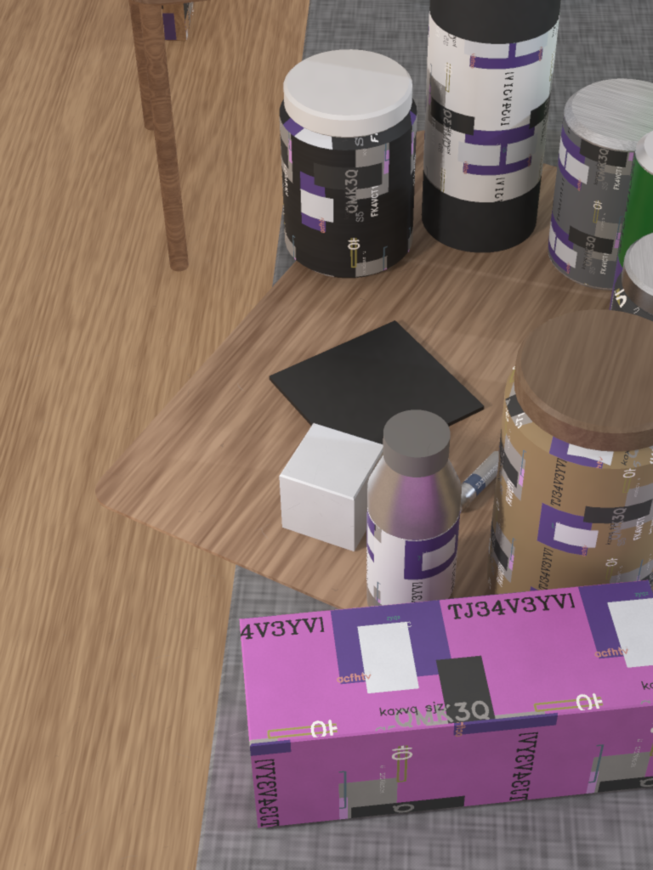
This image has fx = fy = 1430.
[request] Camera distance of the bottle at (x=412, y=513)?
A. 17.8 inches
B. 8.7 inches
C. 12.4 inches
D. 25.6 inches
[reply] D
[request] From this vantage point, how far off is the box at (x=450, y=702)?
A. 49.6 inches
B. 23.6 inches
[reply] B
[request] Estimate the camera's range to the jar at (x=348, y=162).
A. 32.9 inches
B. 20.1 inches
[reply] A
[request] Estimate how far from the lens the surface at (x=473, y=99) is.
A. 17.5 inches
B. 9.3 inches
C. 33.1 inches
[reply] C
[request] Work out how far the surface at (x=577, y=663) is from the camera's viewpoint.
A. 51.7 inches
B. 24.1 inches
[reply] B
